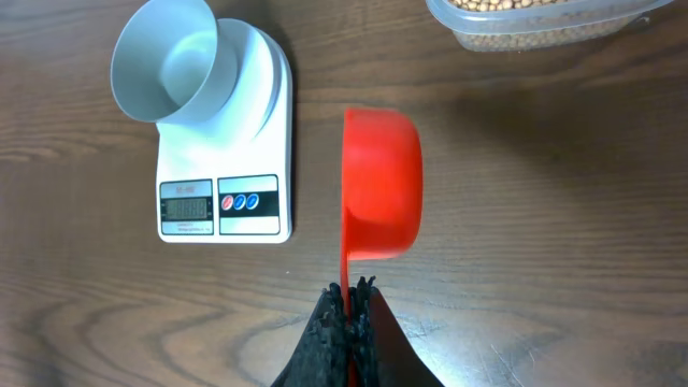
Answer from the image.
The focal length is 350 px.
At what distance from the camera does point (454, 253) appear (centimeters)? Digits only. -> 27.7
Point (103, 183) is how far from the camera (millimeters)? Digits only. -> 423
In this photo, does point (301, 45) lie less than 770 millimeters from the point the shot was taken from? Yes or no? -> Yes.
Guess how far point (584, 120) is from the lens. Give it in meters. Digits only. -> 0.258
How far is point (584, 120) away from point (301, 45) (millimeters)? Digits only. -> 259
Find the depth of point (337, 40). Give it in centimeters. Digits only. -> 33.9
